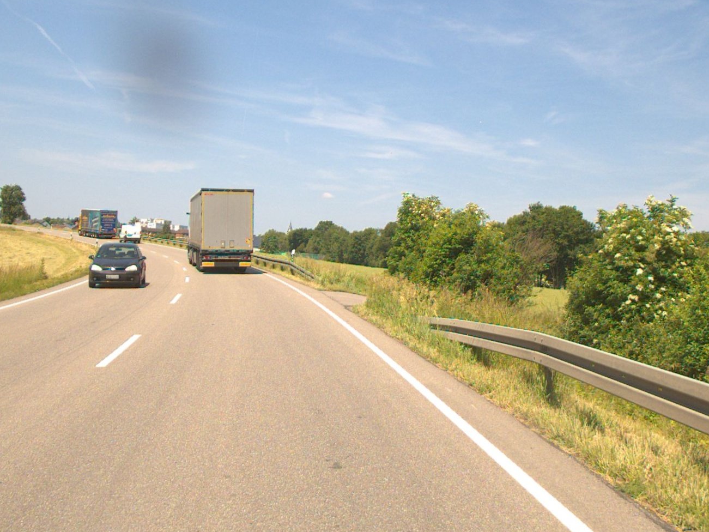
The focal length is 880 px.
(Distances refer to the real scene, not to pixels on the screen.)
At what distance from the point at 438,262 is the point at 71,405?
77.2 feet

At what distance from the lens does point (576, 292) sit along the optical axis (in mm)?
20790

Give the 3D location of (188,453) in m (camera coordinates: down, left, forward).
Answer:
(1.35, 1.26, 6.63)

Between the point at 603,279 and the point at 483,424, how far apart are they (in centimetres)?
1249

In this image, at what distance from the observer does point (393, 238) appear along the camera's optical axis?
118ft

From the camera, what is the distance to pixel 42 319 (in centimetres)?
1800

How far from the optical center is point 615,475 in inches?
242

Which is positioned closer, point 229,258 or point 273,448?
point 273,448

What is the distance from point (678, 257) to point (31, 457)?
16.0 m

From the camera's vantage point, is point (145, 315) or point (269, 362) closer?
point (269, 362)

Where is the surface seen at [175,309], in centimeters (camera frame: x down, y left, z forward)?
(98, 420, 2059)

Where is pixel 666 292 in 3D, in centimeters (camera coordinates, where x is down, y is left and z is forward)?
(54, -664, 1903)

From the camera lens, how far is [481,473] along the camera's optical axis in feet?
19.9

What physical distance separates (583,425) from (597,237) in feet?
41.9

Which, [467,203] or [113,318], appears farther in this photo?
[467,203]

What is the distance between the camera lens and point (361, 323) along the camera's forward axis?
17400 millimetres

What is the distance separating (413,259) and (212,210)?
475 inches

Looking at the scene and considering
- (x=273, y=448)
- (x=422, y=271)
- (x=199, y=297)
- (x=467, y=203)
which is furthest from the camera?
(x=467, y=203)

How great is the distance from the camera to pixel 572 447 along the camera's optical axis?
277 inches

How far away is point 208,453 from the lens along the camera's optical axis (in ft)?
21.5

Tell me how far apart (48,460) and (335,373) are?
5025 millimetres

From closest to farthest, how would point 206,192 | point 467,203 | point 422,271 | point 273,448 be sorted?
point 273,448 < point 422,271 < point 467,203 < point 206,192

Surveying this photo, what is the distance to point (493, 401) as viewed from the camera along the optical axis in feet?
29.7
